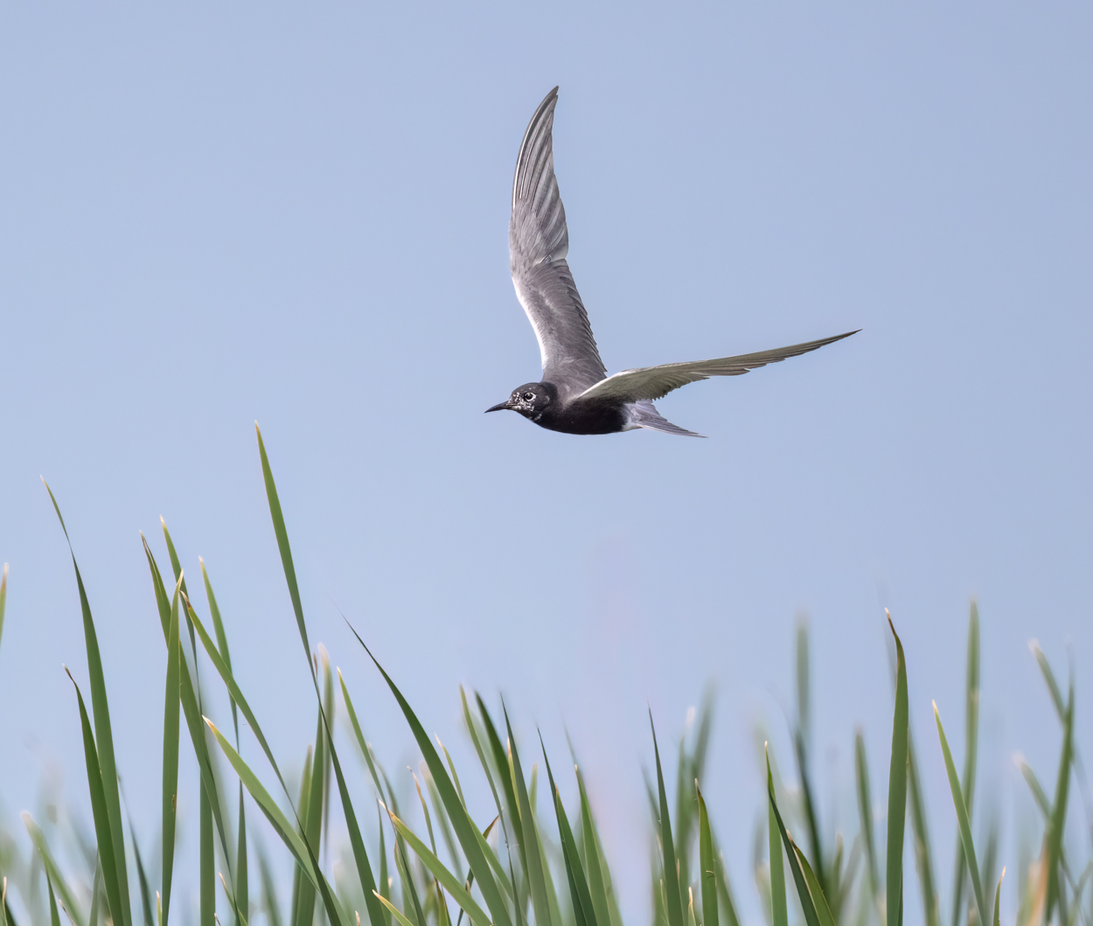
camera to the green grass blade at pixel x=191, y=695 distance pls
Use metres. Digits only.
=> 1.53
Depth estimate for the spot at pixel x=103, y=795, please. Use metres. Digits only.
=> 1.51
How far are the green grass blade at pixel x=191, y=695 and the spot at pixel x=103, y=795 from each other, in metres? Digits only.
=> 0.13
